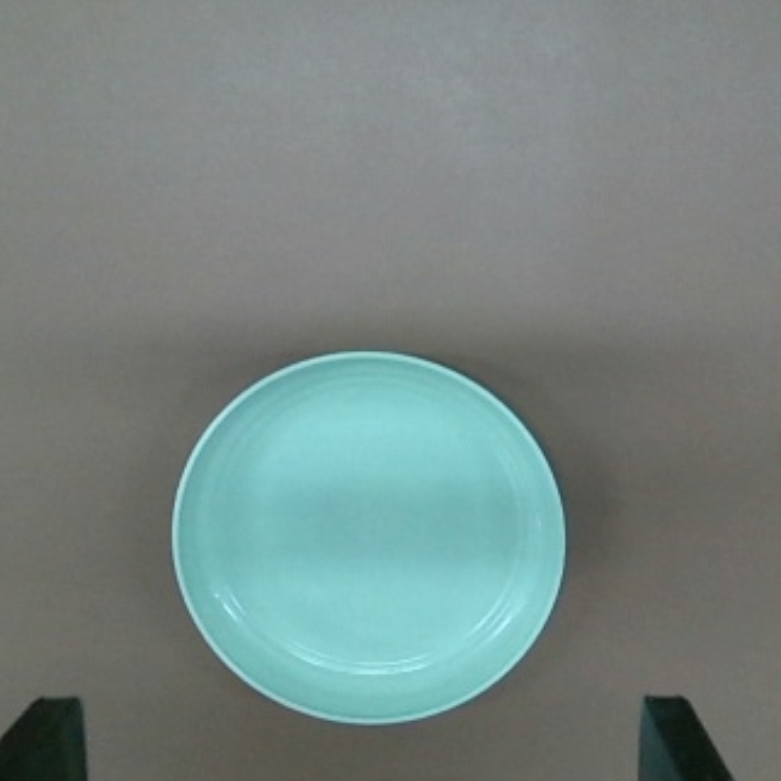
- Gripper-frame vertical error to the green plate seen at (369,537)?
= down 58 mm
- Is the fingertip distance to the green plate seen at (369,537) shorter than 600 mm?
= yes
